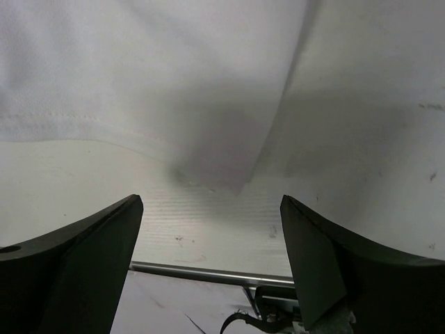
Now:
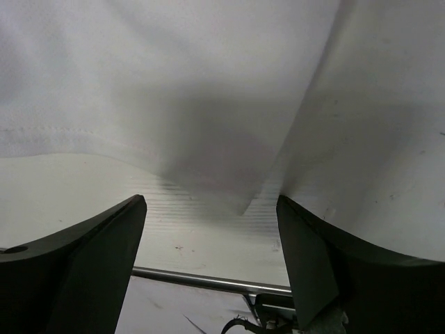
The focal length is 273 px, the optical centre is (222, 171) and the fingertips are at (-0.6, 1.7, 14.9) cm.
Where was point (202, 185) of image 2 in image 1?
[201, 169]
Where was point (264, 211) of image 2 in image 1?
[260, 194]
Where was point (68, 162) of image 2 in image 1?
[73, 150]
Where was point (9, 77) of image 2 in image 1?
[20, 65]
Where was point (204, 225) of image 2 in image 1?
[203, 213]
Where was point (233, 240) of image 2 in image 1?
[232, 227]
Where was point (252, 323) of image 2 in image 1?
[252, 316]
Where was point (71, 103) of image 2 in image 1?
[77, 89]
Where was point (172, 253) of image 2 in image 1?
[173, 245]
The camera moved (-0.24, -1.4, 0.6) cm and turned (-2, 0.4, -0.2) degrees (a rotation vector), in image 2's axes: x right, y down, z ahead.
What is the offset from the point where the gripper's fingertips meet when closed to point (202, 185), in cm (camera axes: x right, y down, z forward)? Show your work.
Same point in image 1: (201, 169)
Lens distortion: small
Corrected for the turn = (201, 169) rotated by (2, -0.4, 0.2) degrees = (199, 159)
Shift in y = 159 − 185 = -26 px
Pixels from centre = 159 − 171 = -12 px
Depth = (focal length × move down − pixels from centre × move ahead) ÷ shift = (273 × (-1.4) − (-12) × 0.6) ÷ (-26) = (-382.2 − (-7.2)) ÷ (-26) = -375 ÷ (-26) = 14.4 cm
Right of the camera = (x − centre x) × depth ÷ focal length = (202 − 222) × 14.4 ÷ 273 = -1.1 cm
Down from the camera = (y − centre y) × depth ÷ focal length = (185 − 171) × 14.4 ÷ 273 = 0.7 cm
From the fingertips = (right, down, depth) − fingertips = (-1.1, 0.7, 14.4) − (-0.6, 1.7, 14.9) = (-0.5, -1.0, -0.5) cm
Between the fingers? maybe
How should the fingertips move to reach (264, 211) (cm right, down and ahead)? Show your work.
Same point in image 1: (260, 194)
Lens distortion: small
Corrected for the turn = (260, 194) rotated by (2, -0.4, 0.2) degrees = (258, 185)
Shift in y = 185 − 211 = -26 px
Pixels from centre = 185 − 171 = 14 px
Depth = (focal length × move down − pixels from centre × move ahead) ÷ shift = (273 × (-1.4) − 14 × 0.6) ÷ (-26) = (-382.2 − 8.4) ÷ (-26) = -390.6 ÷ (-26) = 15.0 cm
Right of the camera = (x − centre x) × depth ÷ focal length = (264 − 222) × 15.0 ÷ 273 = 2.3 cm
Down from the camera = (y − centre y) × depth ÷ focal length = (211 − 171) × 15.0 ÷ 273 = 2.2 cm
From the fingertips = (right, down, depth) − fingertips = (2.3, 2.2, 15.0) − (-0.6, 1.7, 14.9) = (2.9, 0.5, 0.1) cm
Between the fingers? maybe
